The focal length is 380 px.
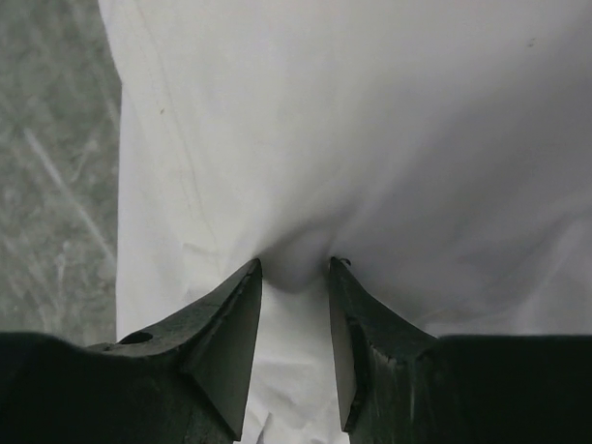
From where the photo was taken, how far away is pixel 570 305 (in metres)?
0.12

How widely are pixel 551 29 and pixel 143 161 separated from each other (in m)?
0.15

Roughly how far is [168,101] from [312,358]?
12.8cm

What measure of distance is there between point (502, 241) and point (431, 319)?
0.130ft

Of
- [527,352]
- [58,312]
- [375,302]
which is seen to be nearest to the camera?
[527,352]

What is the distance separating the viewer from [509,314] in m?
0.13

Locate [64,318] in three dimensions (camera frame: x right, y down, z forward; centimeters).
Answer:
(-16.2, 6.8, 26.7)

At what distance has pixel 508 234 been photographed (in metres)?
0.12

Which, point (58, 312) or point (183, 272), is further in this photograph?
point (58, 312)

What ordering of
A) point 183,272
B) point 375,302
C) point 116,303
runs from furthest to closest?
point 116,303 → point 183,272 → point 375,302

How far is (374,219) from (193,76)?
0.274 feet

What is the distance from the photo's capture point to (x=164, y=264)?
0.19 m

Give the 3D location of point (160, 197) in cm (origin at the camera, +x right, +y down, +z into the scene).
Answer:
(-6.1, -1.1, 17.3)

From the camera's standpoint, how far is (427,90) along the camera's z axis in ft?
0.36

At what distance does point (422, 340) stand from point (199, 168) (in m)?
0.11

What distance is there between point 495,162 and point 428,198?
2.3cm

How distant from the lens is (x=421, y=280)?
0.14 meters

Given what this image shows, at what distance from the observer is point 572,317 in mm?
118

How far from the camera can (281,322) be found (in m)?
0.17

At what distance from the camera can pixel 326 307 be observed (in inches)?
6.36

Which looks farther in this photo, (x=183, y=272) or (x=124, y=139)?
(x=183, y=272)

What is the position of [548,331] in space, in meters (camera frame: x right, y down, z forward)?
(0.084, 0.036, 0.123)
